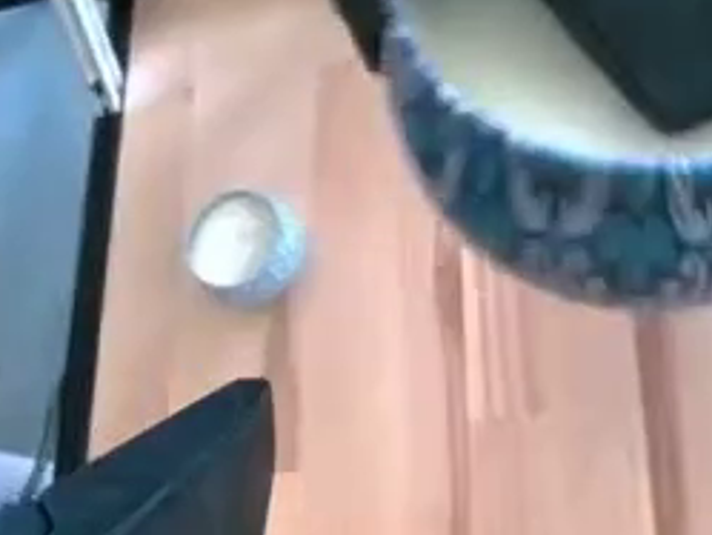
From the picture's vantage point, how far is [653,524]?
0.42 meters

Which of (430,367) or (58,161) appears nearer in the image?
(430,367)

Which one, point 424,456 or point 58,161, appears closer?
point 424,456

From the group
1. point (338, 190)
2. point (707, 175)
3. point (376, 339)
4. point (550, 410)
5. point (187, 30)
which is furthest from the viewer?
point (187, 30)

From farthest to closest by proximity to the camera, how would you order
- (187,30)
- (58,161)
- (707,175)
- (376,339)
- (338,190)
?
1. (58,161)
2. (187,30)
3. (338,190)
4. (376,339)
5. (707,175)

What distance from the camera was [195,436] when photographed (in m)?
0.09

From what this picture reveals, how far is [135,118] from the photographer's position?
0.63 m

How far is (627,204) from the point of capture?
0.09 meters

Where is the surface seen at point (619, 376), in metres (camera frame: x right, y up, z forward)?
(0.132, -0.054, 0.452)

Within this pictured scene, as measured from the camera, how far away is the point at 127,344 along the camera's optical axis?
1.887ft

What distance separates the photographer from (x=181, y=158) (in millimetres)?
607

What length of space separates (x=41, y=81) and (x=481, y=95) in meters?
1.99

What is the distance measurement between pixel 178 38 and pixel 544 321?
33.0 cm

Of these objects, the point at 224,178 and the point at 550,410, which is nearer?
the point at 550,410

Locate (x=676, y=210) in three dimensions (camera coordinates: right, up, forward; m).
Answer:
(0.033, 0.006, 0.092)

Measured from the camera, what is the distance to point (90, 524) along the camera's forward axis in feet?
0.23

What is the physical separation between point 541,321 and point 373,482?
121 mm

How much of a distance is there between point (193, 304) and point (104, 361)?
0.214ft

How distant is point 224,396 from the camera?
0.10 metres

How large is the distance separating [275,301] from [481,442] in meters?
0.15

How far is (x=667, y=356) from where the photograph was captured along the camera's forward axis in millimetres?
446

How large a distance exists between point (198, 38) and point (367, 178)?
0.576 ft

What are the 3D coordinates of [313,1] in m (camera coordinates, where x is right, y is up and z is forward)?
(-0.026, 0.173, 0.609)
